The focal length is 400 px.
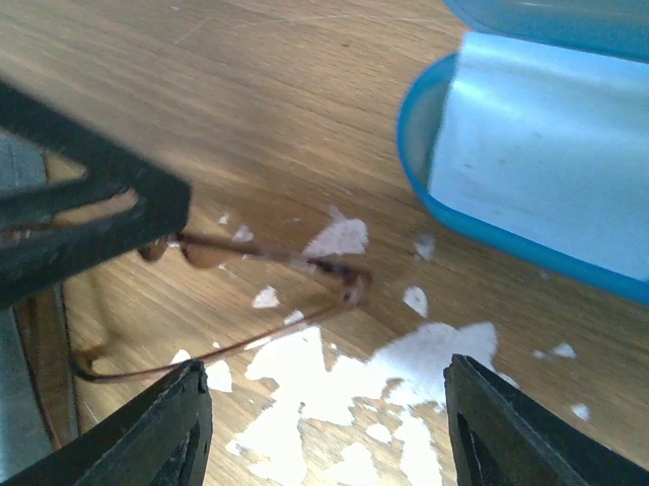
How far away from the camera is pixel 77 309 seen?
0.183 meters

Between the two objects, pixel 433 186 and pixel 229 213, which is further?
pixel 229 213

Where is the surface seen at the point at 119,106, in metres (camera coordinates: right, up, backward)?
(-0.099, 0.066, -0.188)

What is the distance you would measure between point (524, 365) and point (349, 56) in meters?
0.128

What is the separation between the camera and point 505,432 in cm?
6.9

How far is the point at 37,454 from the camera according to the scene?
153 millimetres

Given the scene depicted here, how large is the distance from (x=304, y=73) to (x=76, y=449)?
0.477 feet

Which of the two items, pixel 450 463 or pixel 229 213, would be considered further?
pixel 229 213

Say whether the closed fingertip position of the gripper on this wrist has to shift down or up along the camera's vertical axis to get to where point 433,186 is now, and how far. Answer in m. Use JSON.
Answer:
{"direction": "up", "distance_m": 0.051}

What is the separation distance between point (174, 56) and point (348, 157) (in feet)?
0.326

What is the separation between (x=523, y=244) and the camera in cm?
11.5

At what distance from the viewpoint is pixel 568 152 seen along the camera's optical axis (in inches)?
5.01

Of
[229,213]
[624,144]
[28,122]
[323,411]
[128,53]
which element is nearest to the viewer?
[28,122]

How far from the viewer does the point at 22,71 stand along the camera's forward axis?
21.1cm

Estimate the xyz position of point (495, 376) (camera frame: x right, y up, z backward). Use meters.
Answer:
(0.034, -0.027, -0.080)

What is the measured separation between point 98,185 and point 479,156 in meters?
0.137

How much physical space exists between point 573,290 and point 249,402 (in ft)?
0.394

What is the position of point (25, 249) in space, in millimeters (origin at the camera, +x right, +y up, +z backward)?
(-67, -1, -88)

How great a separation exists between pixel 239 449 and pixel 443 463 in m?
0.075

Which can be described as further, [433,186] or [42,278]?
[433,186]

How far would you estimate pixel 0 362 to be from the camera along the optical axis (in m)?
0.152

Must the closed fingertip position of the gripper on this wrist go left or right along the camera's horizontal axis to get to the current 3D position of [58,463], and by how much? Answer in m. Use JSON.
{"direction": "left", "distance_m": 0.038}

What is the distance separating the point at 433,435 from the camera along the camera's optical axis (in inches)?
5.17

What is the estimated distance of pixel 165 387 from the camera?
78mm

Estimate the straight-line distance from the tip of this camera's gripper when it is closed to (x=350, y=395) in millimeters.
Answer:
51

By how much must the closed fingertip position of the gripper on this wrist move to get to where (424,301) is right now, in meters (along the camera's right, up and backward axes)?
(0.033, 0.013, -0.041)

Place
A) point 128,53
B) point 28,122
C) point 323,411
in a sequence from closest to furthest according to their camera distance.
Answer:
point 28,122 < point 323,411 < point 128,53
